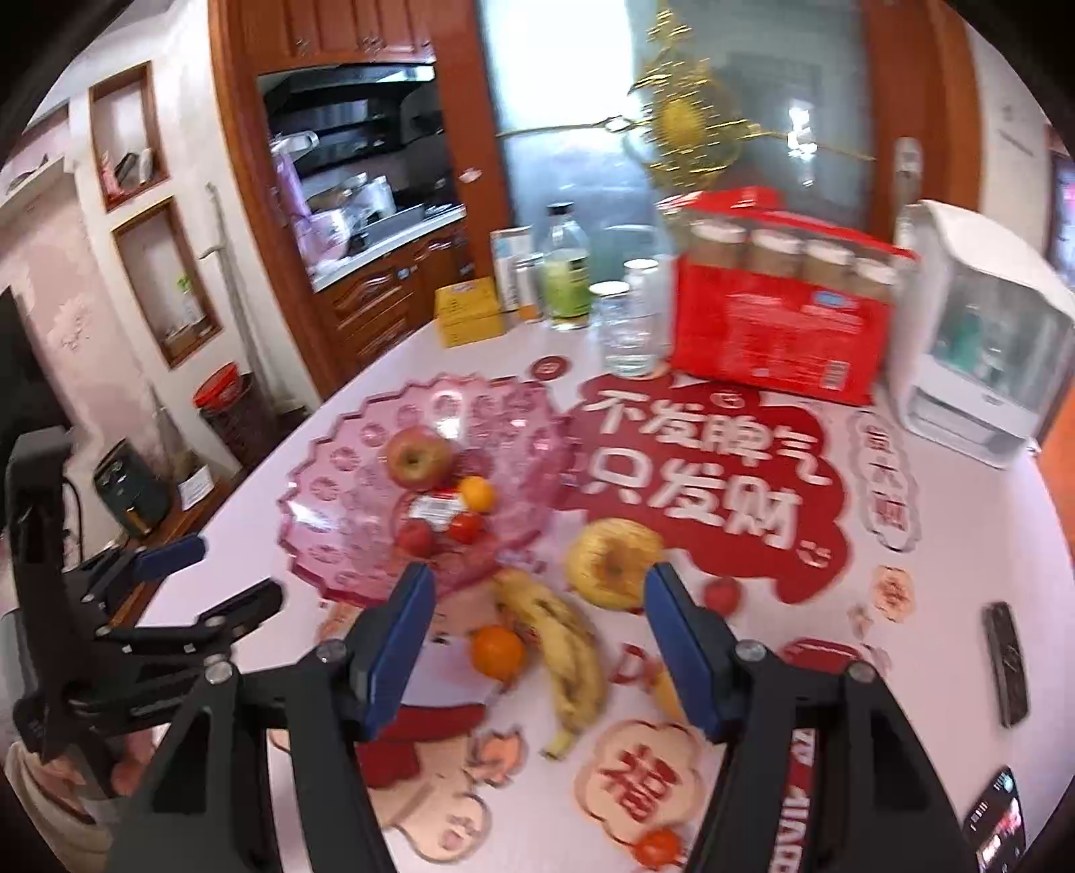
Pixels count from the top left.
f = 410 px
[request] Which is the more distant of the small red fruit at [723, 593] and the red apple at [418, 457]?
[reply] the red apple
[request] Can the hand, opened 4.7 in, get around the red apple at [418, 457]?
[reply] yep
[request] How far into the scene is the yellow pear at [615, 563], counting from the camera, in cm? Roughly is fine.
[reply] about 27 cm
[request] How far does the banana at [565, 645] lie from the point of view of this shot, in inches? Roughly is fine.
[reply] about 10 in
